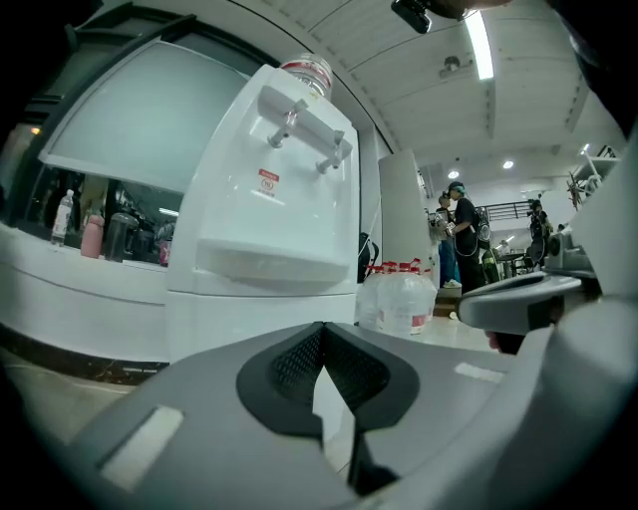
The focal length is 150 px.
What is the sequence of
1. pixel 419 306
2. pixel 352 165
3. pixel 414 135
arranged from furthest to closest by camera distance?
pixel 414 135 → pixel 419 306 → pixel 352 165

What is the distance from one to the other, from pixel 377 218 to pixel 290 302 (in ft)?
4.86

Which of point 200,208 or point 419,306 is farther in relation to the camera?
point 419,306

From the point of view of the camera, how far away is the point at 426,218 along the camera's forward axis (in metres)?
1.24

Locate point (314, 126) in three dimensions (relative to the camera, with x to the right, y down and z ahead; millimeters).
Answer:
(-14, -265, 264)

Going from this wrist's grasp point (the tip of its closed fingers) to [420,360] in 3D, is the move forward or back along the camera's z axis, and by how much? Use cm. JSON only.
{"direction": "back", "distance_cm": 6.0}

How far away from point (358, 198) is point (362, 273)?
0.90 m

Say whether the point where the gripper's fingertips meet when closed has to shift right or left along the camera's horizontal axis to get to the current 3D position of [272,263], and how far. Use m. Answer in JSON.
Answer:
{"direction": "left", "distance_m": 0.063}

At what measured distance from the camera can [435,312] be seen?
151.6 cm

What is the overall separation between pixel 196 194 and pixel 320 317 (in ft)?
0.78

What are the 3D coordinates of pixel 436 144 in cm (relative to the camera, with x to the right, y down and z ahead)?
(213.4, -198.2, 203.6)

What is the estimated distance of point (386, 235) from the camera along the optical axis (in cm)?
140.8

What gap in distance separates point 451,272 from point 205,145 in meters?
2.92

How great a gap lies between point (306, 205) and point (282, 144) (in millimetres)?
122

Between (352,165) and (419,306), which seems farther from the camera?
(419,306)

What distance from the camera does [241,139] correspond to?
17.5cm

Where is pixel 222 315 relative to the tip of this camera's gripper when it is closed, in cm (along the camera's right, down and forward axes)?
(-11.7, 1.8, 3.2)

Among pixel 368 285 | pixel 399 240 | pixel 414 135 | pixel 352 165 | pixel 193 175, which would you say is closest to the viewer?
pixel 193 175

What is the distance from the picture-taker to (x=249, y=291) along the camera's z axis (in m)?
0.16

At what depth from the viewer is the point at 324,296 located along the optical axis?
0.24m

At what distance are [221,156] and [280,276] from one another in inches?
6.52

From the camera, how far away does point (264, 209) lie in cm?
21.0

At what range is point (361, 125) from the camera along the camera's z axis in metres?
1.77

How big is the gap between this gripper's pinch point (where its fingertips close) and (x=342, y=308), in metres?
0.17

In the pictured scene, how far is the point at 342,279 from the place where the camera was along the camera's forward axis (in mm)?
260

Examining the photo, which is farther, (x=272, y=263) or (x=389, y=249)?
(x=389, y=249)

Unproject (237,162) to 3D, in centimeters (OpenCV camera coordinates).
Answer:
(-11.7, -12.5, 17.8)
